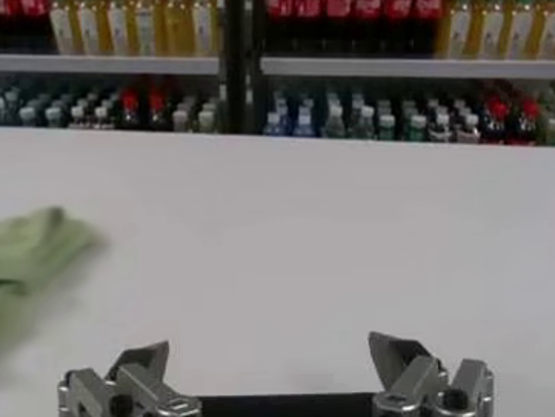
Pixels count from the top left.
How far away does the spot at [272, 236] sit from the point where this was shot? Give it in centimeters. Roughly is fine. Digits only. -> 45
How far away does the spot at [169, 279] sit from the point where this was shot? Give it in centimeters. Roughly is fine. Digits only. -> 39
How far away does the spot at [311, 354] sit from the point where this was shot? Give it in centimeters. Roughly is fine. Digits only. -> 32
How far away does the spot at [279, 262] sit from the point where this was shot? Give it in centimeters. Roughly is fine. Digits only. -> 41
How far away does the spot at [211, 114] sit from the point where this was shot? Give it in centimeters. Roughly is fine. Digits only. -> 137
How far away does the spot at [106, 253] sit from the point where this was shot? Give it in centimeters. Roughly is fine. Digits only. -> 42
